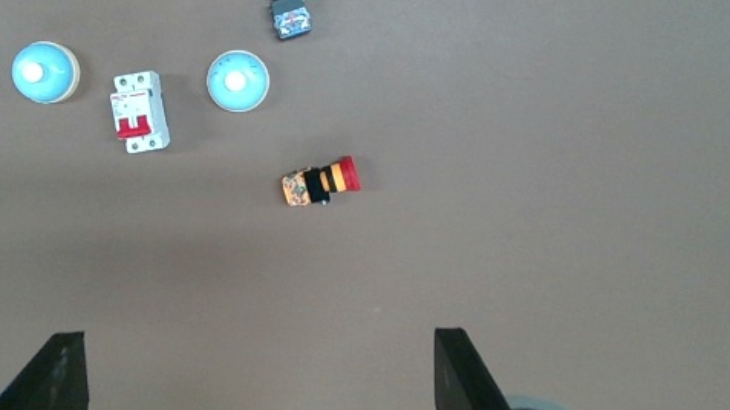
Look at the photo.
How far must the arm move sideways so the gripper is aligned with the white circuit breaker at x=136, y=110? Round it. Left 14 cm
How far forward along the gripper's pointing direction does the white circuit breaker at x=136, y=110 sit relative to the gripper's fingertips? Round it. 40 cm
